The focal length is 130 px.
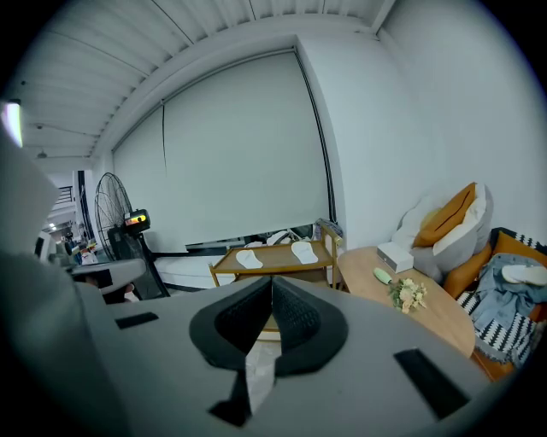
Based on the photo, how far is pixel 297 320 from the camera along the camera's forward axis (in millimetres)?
68

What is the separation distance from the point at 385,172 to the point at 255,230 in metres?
1.27

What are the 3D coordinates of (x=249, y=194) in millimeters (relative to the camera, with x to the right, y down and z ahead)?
(-249, -202, 1194)

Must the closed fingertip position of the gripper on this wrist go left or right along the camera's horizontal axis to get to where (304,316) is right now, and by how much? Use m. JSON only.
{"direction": "right", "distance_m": 0.024}

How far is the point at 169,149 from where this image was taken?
1144mm

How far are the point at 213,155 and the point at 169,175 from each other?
628 millimetres

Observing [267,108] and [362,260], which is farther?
[267,108]

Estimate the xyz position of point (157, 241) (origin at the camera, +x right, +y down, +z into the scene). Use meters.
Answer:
(-1.684, 0.382, 1.441)

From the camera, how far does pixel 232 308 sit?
62mm

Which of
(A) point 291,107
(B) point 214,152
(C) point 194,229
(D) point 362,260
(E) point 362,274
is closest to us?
(E) point 362,274

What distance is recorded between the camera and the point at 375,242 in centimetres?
93.2

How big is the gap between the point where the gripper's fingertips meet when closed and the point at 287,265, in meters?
0.56

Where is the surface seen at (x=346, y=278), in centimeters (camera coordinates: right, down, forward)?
(42.1, 37.6, 66.1)

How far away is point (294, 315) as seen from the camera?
7.2 cm

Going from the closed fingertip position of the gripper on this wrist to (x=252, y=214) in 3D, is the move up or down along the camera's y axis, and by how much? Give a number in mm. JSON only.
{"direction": "up", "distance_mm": 60}

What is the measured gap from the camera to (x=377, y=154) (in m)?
0.78

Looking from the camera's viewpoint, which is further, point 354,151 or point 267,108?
point 267,108

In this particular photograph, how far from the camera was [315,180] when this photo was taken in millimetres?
1139

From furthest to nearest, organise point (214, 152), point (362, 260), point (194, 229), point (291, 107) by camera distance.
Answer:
point (194, 229) → point (214, 152) → point (291, 107) → point (362, 260)

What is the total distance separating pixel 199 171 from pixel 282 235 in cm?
105.2

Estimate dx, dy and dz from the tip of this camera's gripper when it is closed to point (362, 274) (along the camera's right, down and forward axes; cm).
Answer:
(53.4, 30.4, 54.2)

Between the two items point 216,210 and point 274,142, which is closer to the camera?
point 274,142

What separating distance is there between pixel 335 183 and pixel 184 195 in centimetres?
153.3

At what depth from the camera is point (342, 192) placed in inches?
35.83

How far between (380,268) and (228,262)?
94.7 centimetres

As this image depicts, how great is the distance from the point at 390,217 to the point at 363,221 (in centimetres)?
27.1

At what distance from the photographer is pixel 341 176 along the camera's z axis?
864 mm
